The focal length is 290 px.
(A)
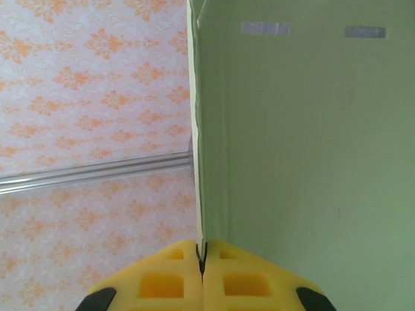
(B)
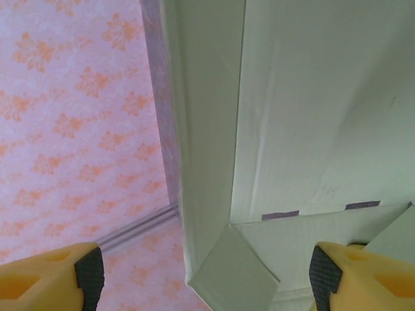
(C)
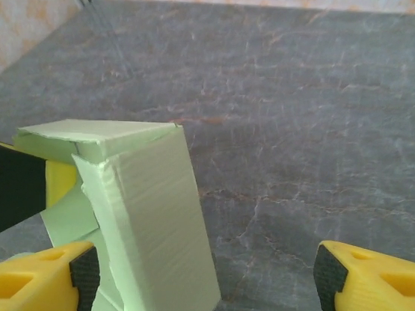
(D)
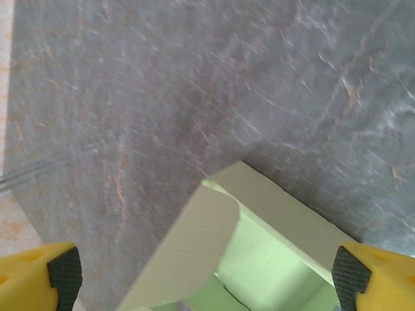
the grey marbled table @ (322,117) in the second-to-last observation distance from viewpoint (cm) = 31.1
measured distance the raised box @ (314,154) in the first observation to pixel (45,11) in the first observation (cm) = 38.4
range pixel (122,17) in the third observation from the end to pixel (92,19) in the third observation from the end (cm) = 4.3
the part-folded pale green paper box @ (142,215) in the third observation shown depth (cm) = 12.0
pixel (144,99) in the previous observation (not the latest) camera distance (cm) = 40.8
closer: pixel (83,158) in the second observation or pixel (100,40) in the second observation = pixel (100,40) in the second observation
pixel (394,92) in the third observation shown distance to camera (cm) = 30.6
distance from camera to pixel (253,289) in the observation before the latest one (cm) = 23.2
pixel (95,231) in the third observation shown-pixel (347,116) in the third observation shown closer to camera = pixel (95,231) in the third observation shown
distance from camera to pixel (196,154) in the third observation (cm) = 32.6
